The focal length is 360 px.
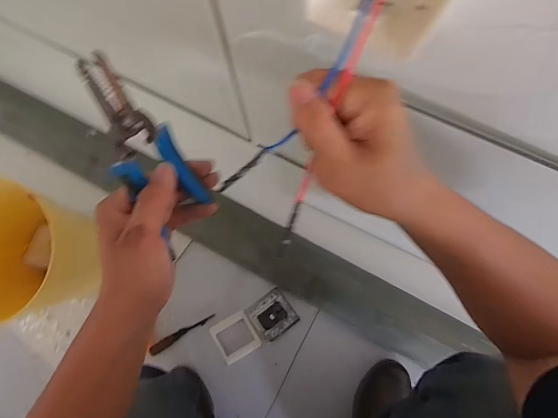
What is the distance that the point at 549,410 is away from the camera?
0.294m

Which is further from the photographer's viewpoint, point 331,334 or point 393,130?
point 331,334

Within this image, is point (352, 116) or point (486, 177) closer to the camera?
point (352, 116)

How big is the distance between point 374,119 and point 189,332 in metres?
0.636

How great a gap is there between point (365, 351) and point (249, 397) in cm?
24.5

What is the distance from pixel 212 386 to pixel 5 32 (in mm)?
987

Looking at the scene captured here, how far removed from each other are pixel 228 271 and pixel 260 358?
0.186m

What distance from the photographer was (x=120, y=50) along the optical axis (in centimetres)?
98.3

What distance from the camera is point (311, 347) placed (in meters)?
0.723

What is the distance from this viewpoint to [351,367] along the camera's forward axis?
27.97 inches

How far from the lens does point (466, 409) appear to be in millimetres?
370

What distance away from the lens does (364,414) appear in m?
0.632

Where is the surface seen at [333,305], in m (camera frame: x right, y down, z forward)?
(0.109, 0.194, 0.723)

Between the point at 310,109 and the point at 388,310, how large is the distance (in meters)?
0.568

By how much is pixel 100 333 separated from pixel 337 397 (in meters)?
0.571

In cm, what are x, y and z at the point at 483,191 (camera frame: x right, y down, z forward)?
(67.1, -5.7, 122.9)

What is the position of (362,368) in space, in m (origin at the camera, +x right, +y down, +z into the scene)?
(0.161, 0.312, 0.707)

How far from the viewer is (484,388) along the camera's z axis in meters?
0.367

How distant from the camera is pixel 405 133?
23.3 centimetres

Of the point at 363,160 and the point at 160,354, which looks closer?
the point at 363,160

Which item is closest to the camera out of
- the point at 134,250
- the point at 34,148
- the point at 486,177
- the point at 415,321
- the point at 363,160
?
the point at 363,160

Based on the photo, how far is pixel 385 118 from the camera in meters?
0.225

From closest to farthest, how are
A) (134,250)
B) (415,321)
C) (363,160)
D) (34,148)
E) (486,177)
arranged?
(363,160), (134,250), (415,321), (34,148), (486,177)
